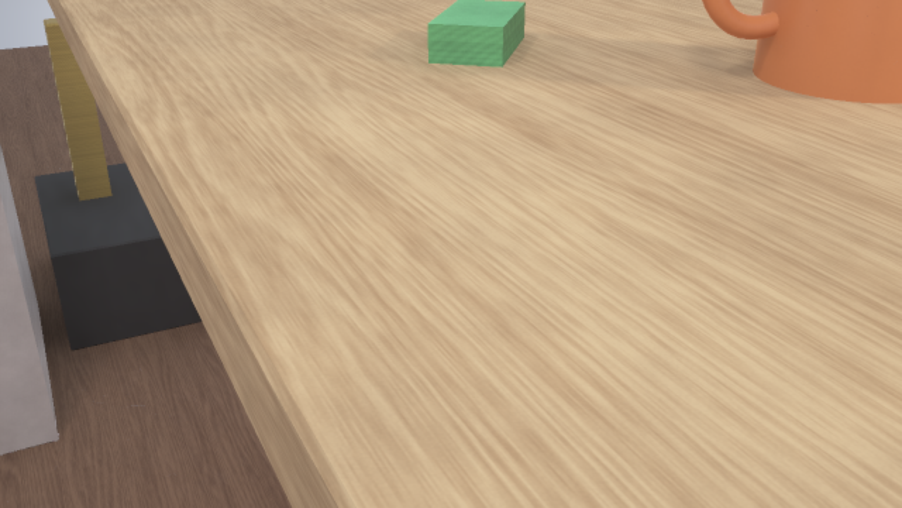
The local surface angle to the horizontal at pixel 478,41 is 90 degrees.
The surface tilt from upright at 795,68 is 0 degrees.
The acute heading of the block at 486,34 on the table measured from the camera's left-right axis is 77 degrees.
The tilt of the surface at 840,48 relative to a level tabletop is 90 degrees.
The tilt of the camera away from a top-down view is 64 degrees.
